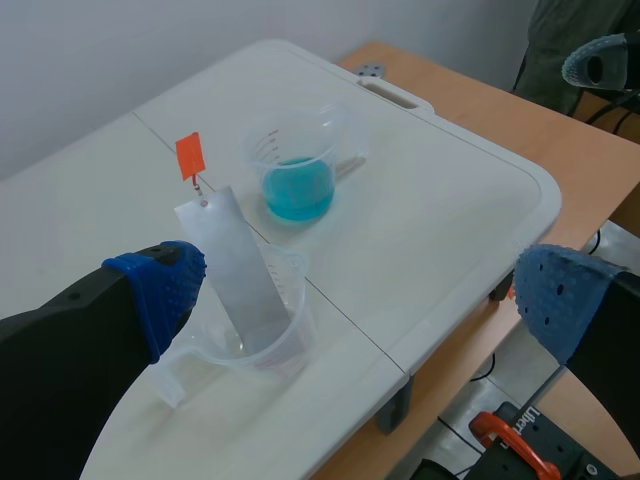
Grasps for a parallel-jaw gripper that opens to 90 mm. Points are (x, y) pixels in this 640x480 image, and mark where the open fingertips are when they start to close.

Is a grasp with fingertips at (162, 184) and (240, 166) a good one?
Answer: Yes

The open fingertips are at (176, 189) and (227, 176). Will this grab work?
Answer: Yes

